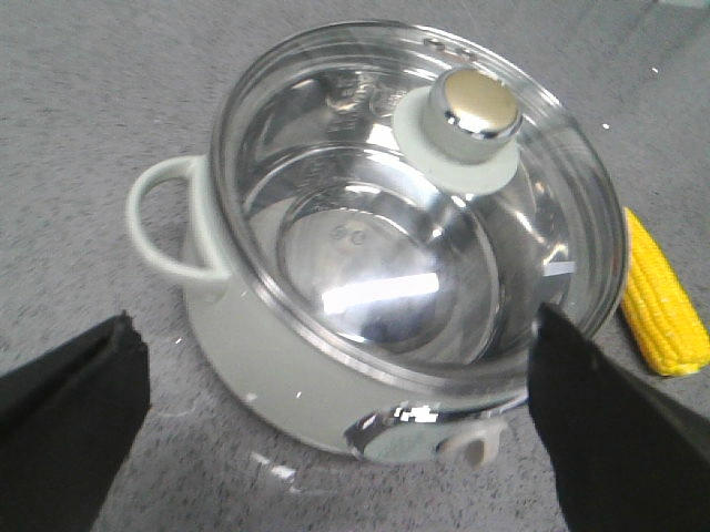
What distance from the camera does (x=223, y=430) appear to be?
33.4 cm

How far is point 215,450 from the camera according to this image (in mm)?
327

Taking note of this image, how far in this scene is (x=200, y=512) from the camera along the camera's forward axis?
30.8cm

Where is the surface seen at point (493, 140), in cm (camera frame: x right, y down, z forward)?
(6.3, -4.7, 25.2)

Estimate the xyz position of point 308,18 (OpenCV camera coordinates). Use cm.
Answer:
(-5.0, -23.7, 58.0)

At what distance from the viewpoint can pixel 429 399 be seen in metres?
0.25

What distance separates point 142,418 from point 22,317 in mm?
292

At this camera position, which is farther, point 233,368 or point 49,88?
point 49,88

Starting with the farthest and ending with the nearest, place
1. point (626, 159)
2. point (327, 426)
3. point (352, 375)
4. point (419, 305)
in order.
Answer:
point (626, 159) > point (419, 305) > point (327, 426) > point (352, 375)

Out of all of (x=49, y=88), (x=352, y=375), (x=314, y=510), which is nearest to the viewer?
(x=352, y=375)

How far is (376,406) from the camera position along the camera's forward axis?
255 millimetres

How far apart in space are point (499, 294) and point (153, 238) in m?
0.24

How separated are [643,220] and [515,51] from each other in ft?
0.83

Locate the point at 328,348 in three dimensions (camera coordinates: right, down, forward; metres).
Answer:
(-0.012, 0.047, 0.239)

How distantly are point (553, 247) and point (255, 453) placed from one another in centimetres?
22.3

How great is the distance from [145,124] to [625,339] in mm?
444

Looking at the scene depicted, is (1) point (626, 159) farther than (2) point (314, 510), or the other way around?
(1) point (626, 159)

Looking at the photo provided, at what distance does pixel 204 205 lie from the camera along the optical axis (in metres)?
0.27

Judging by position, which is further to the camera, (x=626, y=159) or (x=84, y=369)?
(x=626, y=159)

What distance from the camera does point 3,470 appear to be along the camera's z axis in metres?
0.06

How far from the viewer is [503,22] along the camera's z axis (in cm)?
69.3

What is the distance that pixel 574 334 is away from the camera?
9.2 centimetres

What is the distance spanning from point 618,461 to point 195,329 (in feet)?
0.91
